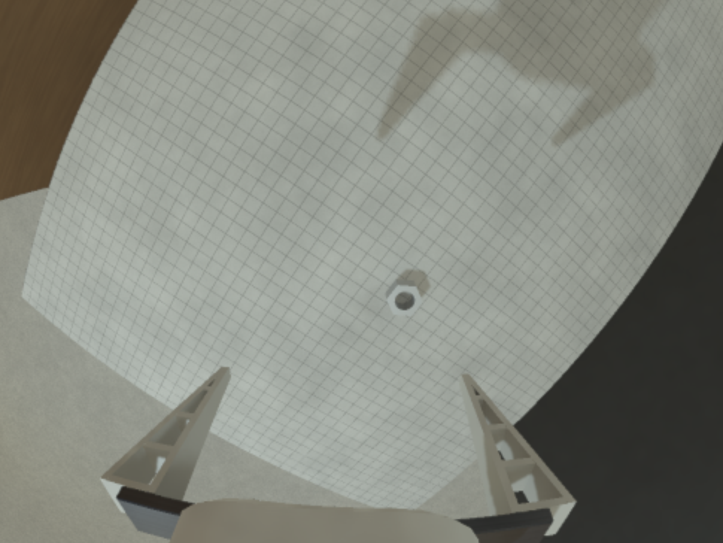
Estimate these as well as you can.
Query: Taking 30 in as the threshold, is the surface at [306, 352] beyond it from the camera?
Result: nope
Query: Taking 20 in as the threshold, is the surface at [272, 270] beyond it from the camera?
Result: nope
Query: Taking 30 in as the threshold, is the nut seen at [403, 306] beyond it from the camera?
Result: nope
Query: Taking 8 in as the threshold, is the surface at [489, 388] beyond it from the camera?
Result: yep
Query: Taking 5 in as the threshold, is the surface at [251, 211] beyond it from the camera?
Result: yep
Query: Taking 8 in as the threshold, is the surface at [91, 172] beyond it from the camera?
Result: yep
